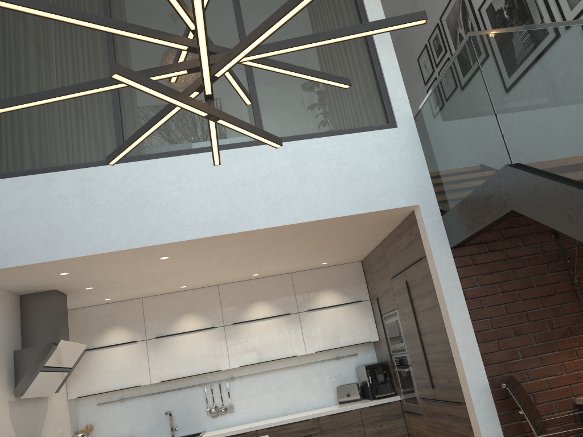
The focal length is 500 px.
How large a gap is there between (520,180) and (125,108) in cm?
304

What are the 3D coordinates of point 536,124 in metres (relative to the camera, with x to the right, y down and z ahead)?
(1.36, -0.52, 2.81)

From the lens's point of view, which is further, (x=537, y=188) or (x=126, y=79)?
(x=537, y=188)

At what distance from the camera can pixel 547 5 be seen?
13.8 feet

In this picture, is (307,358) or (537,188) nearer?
(537,188)

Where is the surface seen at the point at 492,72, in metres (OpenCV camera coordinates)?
(1.25, -0.91, 3.15)

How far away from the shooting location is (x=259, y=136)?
1454mm

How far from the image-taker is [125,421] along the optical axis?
18.4 feet

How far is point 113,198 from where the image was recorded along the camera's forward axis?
3.87 m

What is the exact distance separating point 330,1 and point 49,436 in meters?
4.81

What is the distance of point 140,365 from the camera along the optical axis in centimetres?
549

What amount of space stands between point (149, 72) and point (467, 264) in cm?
326

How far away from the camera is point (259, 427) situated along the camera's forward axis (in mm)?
5148

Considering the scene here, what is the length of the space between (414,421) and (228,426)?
207 cm

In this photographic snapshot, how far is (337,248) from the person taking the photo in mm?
5153

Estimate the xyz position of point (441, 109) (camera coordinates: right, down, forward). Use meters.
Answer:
(1.16, -0.84, 3.89)

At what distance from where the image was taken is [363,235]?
4.80 metres

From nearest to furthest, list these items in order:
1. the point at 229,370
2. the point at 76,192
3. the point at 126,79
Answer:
the point at 126,79 < the point at 76,192 < the point at 229,370

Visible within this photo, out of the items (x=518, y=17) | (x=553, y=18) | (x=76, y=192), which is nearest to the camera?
(x=76, y=192)

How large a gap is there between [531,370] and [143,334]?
388cm

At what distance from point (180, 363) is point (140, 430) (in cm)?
88

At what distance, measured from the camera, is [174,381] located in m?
5.76
